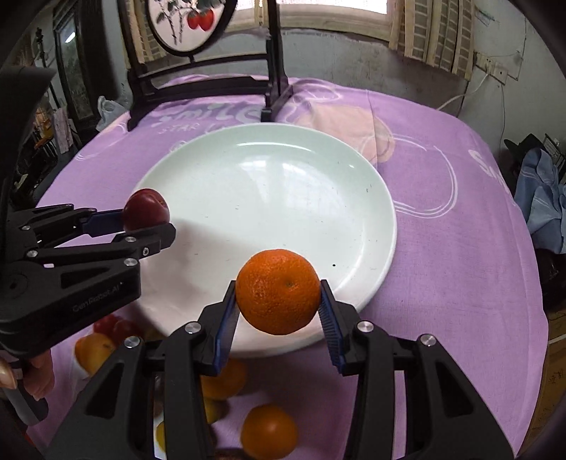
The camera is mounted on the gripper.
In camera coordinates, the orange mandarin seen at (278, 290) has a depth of 93 mm.
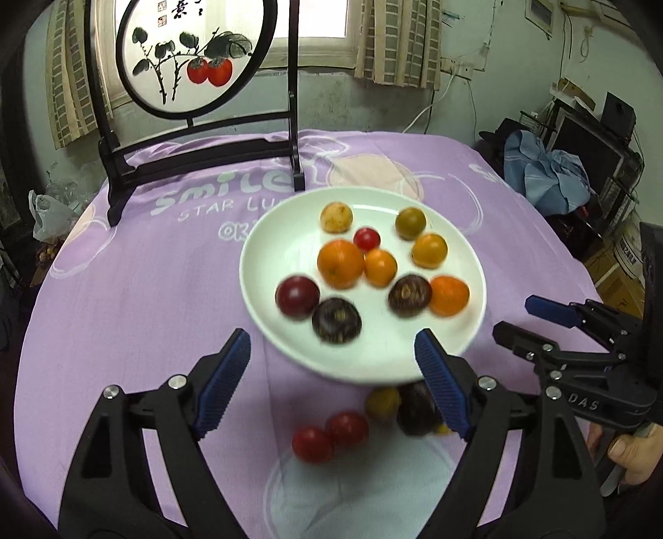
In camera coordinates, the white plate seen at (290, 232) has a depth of 294 mm.
